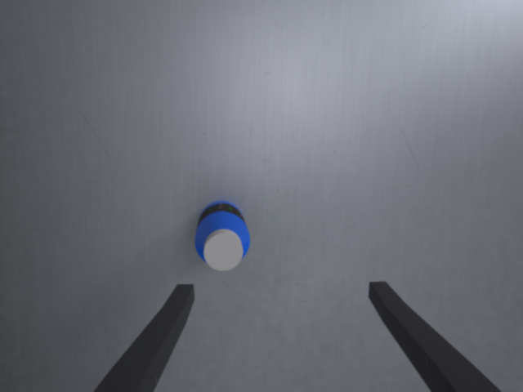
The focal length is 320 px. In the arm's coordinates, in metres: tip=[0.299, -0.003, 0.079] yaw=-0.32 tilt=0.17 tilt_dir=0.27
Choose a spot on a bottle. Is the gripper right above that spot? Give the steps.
Bottle: pixel (221, 235)
Going straight down, the gripper lands at: (250, 222)
Error right in the image ≈ -0.032 m
Error up in the image ≈ 0.015 m, ignoring height (the point only appears below the landing spot because of the viewpoint)
Image right, in the arm's axes = (cos(yaw), sin(yaw)) = (cos(-0.32), sin(-0.32)) = (0.949, -0.315)
Image up, in the arm's axes = (-sin(yaw), cos(yaw)) = (0.315, 0.949)
Move = error right × image right + error up × image up = -0.032 × (0.949, -0.315) + 0.015 × (0.315, 0.949) = (-0.026, 0.024) m
Goal = tip + move = (0.299, -0.003) + (-0.026, 0.024) = (0.273, 0.021) m
Distance to move = √((-0.026)² + 0.024²) = 0.035 m
Lined up (within 0.02 m)? 0.035 ≥ 0.02, so no
